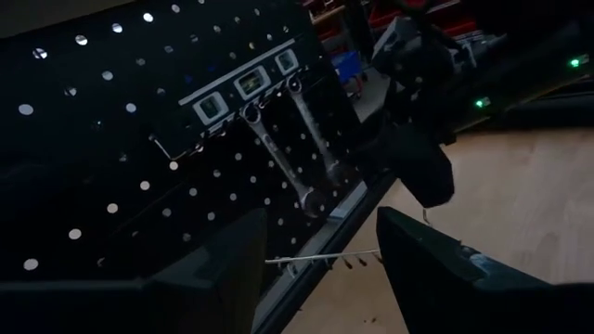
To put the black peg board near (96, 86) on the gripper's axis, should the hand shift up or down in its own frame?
Shift up.
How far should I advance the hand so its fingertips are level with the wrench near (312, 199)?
Estimated 10.6 inches.
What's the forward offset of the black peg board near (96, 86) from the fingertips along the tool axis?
Roughly 6.5 inches.
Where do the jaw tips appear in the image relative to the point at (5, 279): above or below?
The jaw tips appear above the point at (5, 279) in the image.
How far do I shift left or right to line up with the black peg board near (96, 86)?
7.2 inches left, roughly.
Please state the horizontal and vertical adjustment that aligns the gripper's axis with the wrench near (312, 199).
The gripper should go 0.3 inches right and 4.8 inches down.
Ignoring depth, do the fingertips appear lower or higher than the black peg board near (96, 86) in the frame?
In the frame, the fingertips appear lower than the black peg board near (96, 86).
